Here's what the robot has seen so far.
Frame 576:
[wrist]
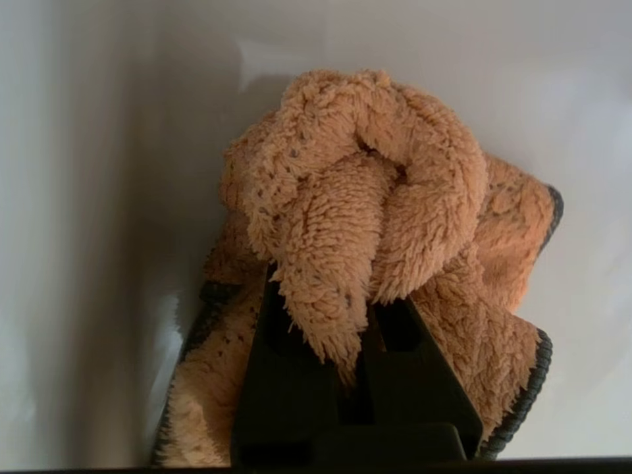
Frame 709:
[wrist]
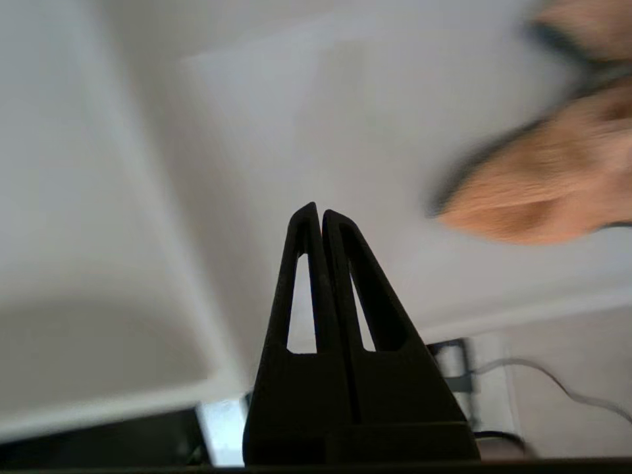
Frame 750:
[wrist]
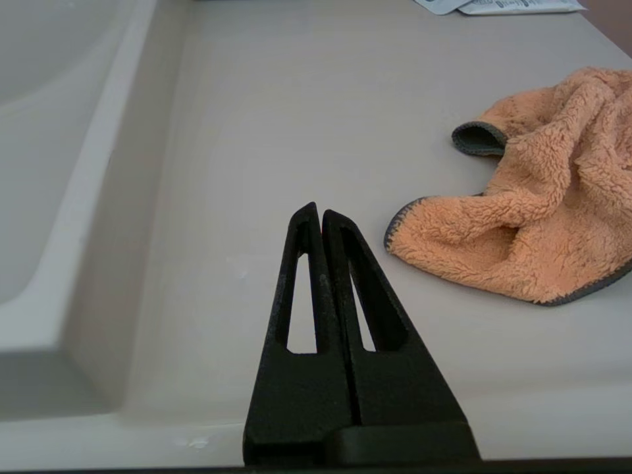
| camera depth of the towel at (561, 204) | 0.216 m |
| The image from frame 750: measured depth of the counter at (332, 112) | 0.302 m |
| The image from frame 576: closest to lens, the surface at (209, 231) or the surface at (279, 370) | the surface at (279, 370) |
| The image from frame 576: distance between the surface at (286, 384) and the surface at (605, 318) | 0.172 m |
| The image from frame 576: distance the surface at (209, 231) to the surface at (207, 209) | 0.008 m |
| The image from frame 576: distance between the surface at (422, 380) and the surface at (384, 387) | 0.007 m |
